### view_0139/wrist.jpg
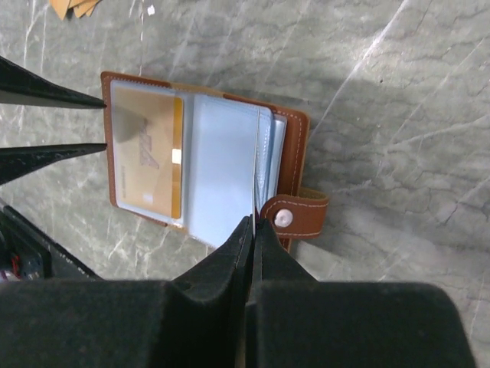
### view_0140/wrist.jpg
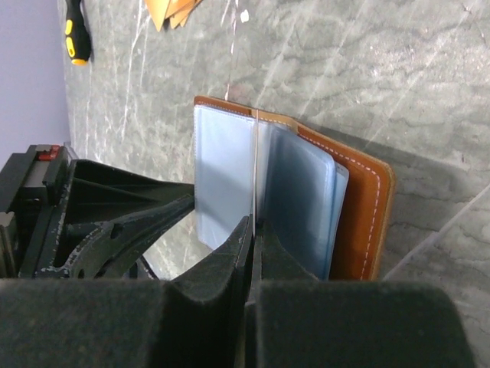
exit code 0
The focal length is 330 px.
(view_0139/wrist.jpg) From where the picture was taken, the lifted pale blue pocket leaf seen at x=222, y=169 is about 202 millimeters away.
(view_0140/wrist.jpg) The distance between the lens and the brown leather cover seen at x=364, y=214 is 113 millimeters.
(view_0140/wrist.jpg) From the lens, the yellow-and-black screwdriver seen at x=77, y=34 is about 409 millimeters away.
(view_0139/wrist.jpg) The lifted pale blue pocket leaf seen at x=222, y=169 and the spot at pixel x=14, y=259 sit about 388 millimeters from each other.
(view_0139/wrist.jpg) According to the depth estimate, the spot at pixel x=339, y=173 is 170 millimeters from the camera.
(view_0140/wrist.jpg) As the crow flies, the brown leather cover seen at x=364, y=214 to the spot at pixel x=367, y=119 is 37 millimeters.
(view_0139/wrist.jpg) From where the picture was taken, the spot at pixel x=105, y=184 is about 305 millimeters away.
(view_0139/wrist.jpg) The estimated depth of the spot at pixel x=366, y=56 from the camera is 149 millimeters.
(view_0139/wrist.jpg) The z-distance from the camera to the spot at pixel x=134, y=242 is 299 millimeters.
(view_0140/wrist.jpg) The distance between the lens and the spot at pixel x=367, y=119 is 124 millimeters.
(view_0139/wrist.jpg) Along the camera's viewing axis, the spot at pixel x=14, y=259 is 447 millimeters out.
